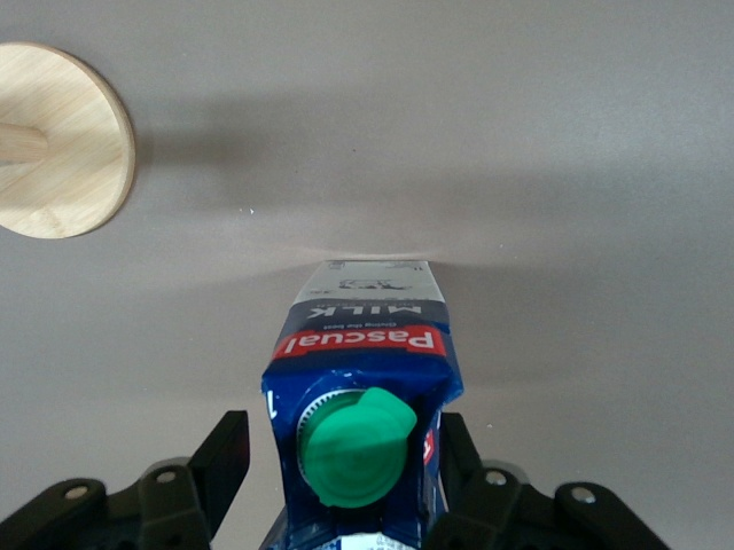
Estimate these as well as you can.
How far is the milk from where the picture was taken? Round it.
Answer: 15 centimeters
